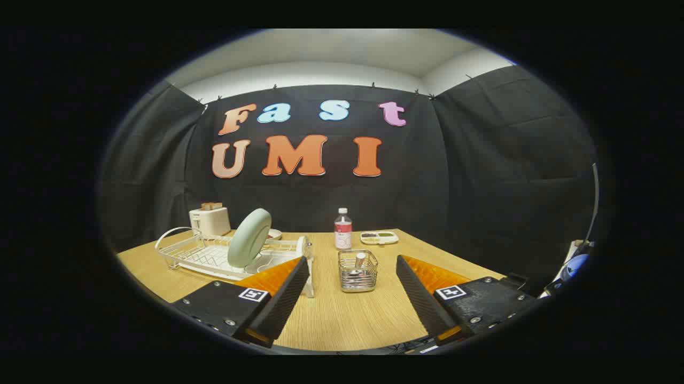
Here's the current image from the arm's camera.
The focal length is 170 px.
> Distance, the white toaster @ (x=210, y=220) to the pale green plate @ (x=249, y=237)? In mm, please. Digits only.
485
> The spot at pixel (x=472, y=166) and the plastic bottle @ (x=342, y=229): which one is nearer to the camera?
plastic bottle @ (x=342, y=229)
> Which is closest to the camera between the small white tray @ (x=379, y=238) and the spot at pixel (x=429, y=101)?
small white tray @ (x=379, y=238)
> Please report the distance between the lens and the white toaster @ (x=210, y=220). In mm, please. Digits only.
574
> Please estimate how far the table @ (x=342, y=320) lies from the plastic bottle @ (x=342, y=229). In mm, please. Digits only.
386
